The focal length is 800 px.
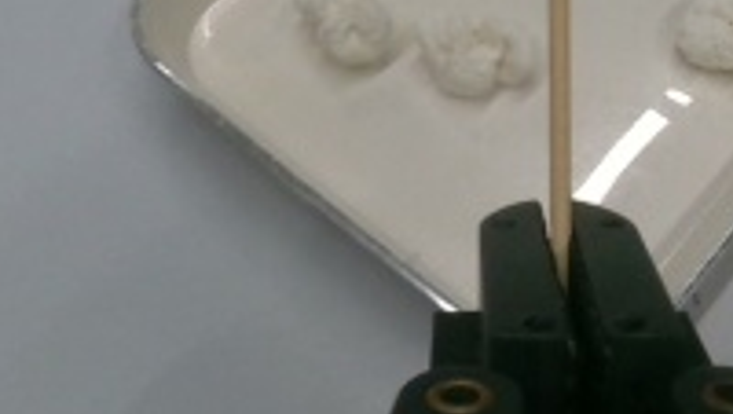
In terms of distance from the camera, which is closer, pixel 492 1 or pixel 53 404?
pixel 53 404

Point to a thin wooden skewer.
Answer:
(558, 5)

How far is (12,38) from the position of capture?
0.223 m

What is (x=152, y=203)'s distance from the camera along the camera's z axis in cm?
19.3

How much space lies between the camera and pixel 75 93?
0.695ft

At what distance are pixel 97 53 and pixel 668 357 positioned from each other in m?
0.182

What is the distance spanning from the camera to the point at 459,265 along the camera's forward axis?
0.175m

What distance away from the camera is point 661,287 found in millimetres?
82

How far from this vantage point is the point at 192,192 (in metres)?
0.194

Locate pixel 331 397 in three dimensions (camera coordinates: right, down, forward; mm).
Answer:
(-7, 39, 166)

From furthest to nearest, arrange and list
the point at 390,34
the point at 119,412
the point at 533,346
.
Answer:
the point at 390,34 > the point at 119,412 > the point at 533,346

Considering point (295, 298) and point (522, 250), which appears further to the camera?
point (295, 298)

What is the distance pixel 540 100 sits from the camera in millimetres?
193

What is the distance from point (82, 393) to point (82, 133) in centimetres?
6.6

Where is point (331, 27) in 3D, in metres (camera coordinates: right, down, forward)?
(-0.008, -0.043, 0.195)

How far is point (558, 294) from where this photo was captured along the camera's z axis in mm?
84

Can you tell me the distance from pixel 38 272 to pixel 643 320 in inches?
5.88

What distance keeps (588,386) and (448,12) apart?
0.134 metres
